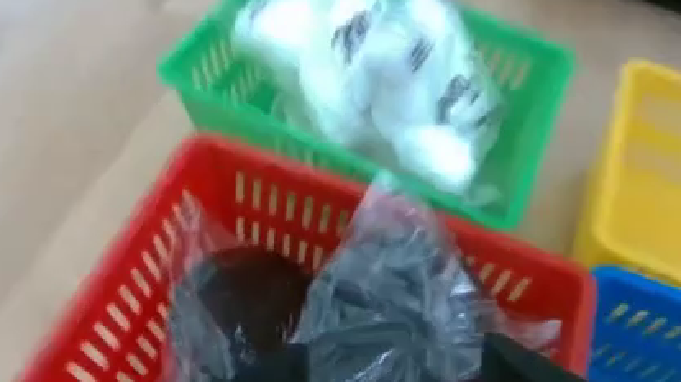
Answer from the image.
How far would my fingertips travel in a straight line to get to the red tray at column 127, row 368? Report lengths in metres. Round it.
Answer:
0.11 m.
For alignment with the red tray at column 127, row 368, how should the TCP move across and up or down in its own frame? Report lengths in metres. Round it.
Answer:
0.08 m to the left, 0.04 m down.
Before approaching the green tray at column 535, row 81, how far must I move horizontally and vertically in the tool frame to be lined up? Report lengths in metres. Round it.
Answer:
0.08 m to the right, 0.05 m up.
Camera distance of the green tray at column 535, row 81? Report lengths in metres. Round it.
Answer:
0.24 m.
